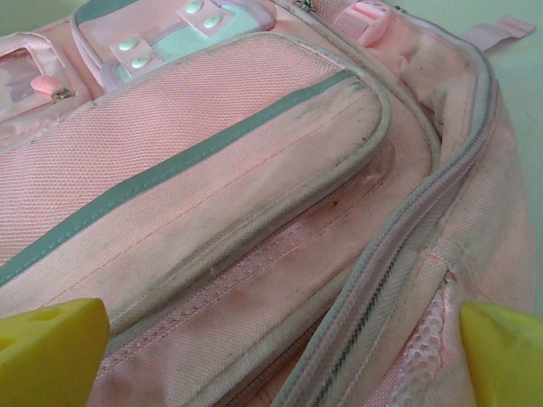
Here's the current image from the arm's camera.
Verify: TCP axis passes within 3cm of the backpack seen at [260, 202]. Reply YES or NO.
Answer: YES.
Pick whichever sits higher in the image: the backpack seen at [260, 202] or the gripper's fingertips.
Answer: The backpack seen at [260, 202].
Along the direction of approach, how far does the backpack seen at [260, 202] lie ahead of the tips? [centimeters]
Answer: 4.1cm.
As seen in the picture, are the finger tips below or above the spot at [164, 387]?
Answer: Above.
